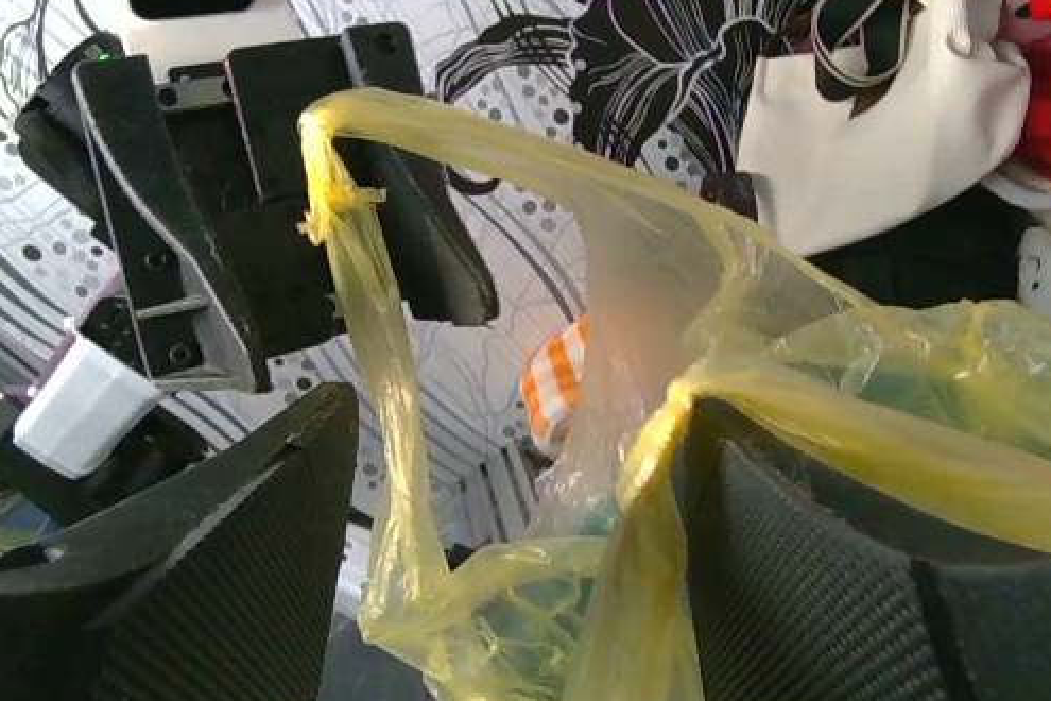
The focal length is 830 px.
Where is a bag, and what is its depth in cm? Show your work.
Pixel: (837, 175)
Edge pixels: (757, 202), (996, 30)
Apparent size = √((996 - 757)² + (202 - 30)²) = 294 px
Actual size ≈ 23.6 cm
Depth = focal length × actual size / apparent size = 830 × 23.6 / 294 = 66.6 cm
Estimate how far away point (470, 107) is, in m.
0.785
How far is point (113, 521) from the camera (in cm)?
8.5
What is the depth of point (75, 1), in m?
0.675
